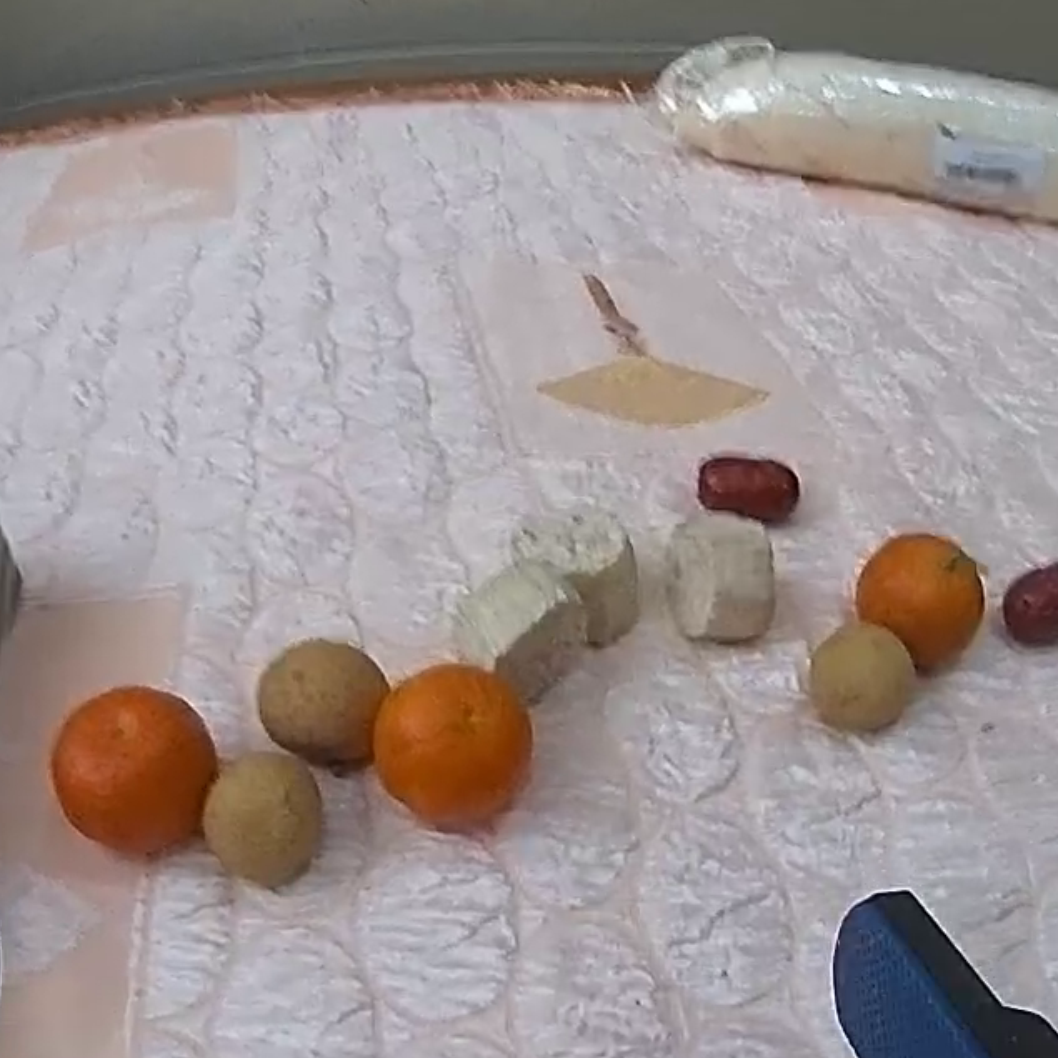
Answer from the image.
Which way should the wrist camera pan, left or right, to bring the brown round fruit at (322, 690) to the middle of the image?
left
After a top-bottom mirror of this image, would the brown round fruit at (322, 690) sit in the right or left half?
left
